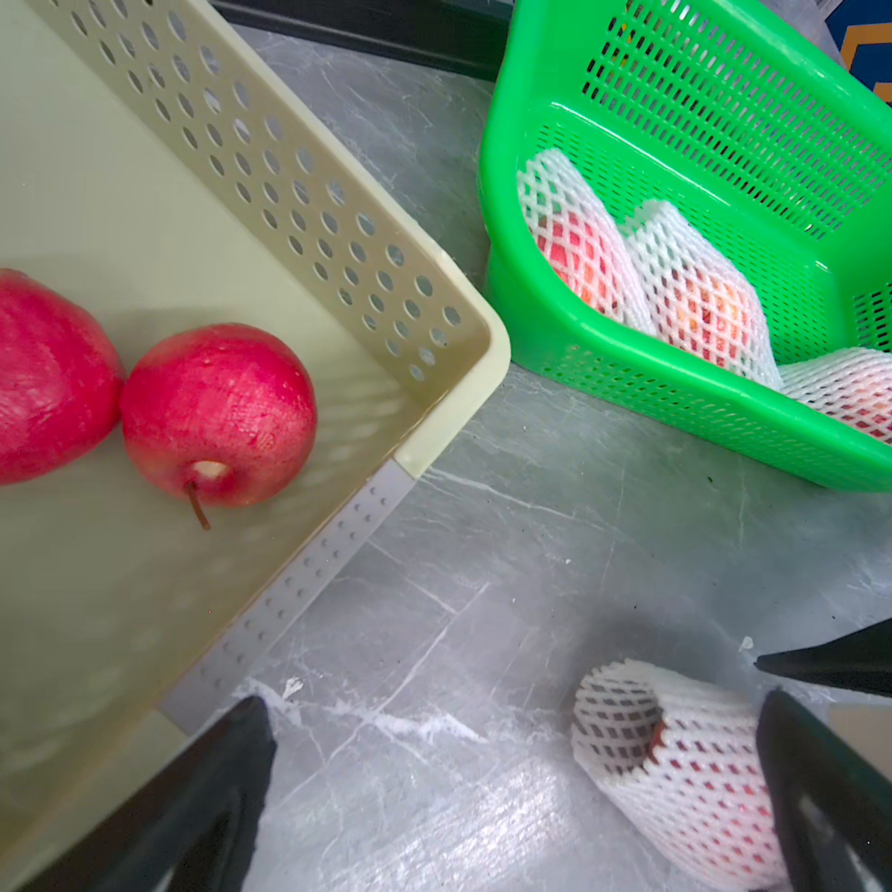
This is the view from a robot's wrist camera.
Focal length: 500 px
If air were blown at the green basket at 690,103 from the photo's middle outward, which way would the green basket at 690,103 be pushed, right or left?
Right.
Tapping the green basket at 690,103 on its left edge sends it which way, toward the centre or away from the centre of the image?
Away from the centre.
